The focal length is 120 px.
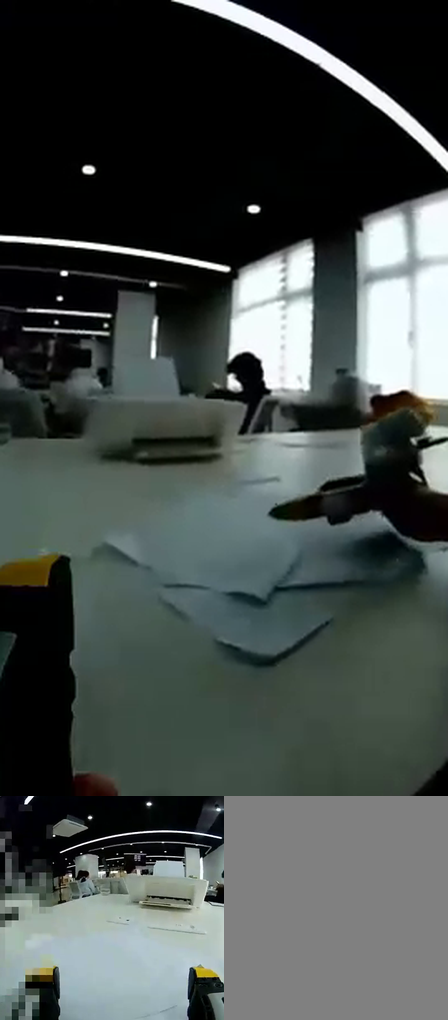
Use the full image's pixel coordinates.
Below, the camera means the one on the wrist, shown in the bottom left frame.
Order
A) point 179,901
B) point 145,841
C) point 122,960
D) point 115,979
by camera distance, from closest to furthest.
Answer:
point 115,979 → point 122,960 → point 179,901 → point 145,841

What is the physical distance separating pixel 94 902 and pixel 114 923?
1.187 feet

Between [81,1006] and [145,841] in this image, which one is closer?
[81,1006]

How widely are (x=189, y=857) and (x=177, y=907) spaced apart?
536.4 cm

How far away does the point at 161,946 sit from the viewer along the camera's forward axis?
0.683 ft

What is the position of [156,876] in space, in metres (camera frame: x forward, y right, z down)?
(0.523, 0.207, -0.152)

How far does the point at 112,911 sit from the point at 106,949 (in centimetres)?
27.5

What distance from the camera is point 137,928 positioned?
301 mm

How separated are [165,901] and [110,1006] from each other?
54.5cm

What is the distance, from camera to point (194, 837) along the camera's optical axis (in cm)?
323.7

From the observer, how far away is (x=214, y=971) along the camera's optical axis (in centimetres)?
11.0

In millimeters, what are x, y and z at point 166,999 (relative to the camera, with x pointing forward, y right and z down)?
(94, 60, 104)

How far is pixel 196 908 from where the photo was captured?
0.47m

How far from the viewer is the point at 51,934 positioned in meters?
0.28

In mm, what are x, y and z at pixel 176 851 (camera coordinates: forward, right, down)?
(4798, 3087, -2903)

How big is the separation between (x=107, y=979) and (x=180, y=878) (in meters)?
0.52

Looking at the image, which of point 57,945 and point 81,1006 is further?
point 57,945

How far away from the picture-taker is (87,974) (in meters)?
0.15

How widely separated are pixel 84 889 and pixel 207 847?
546.0 cm

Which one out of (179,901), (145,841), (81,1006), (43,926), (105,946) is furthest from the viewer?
(145,841)

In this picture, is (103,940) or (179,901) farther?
(179,901)

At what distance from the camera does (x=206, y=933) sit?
0.751 feet

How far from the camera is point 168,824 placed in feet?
9.35
